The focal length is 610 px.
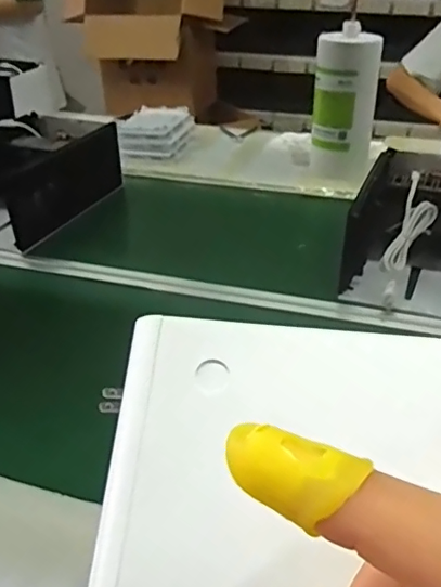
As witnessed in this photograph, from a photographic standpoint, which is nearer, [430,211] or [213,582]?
[213,582]

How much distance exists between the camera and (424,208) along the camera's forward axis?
3.154 feet

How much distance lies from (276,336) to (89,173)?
108.6cm

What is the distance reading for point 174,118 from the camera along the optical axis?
150.3 cm

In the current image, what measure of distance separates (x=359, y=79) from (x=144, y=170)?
1.578 ft

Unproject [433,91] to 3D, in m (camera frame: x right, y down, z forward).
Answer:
(0.574, -0.539, 1.674)

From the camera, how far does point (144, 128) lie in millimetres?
1427

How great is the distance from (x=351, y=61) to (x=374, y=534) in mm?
1255

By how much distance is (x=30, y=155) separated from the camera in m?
1.168

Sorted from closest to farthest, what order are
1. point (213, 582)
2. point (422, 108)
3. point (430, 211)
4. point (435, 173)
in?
point (213, 582)
point (430, 211)
point (435, 173)
point (422, 108)

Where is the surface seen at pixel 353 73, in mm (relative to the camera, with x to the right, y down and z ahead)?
(262, -429, 1227)

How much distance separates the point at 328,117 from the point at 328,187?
0.463 ft

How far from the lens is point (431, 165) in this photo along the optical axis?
3.634 feet

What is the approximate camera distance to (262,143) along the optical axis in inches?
60.45

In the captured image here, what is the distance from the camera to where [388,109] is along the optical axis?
2232 mm

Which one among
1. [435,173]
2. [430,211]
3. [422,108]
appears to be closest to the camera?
[430,211]

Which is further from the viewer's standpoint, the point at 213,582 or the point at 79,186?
the point at 79,186

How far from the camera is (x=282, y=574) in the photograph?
0.495ft

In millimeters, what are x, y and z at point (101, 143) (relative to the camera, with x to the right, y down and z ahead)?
(-230, -288, 1214)

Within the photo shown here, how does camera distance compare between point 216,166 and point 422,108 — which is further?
point 422,108

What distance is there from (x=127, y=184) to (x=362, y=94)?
0.524m

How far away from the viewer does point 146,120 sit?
1.471m

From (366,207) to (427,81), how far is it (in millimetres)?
821
